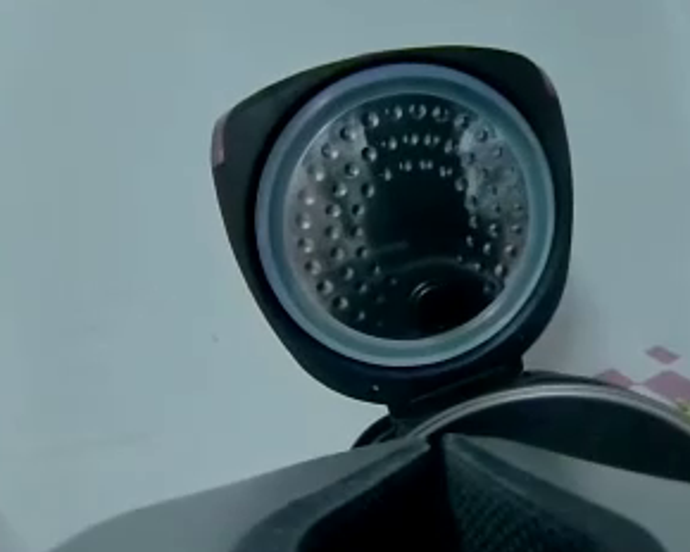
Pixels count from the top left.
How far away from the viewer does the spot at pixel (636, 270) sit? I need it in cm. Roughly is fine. 45
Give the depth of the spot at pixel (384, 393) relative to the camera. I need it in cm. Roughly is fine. 29
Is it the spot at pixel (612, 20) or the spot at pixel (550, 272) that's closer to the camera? spot at pixel (550, 272)
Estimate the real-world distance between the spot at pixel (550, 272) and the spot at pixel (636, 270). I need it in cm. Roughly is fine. 35
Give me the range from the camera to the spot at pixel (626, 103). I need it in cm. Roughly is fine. 40
